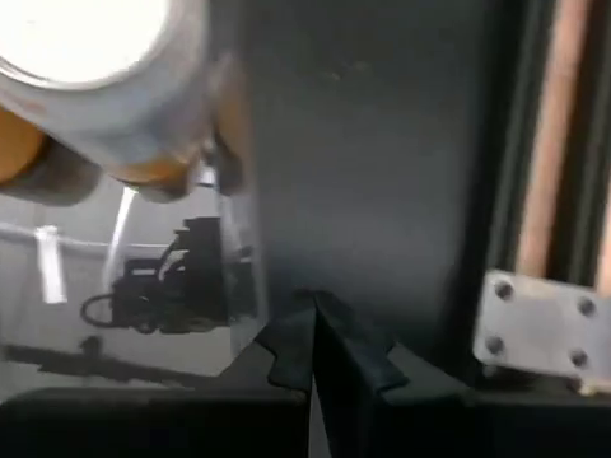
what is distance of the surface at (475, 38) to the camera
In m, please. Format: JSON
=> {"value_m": 0.269}
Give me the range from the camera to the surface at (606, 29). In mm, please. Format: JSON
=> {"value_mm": 280}
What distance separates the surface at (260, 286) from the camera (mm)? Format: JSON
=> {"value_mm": 235}
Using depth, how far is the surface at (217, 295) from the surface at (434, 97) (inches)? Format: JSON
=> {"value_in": 7.0}
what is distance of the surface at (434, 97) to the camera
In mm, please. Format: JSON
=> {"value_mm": 260}
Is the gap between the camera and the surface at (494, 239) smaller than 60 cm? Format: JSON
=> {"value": true}
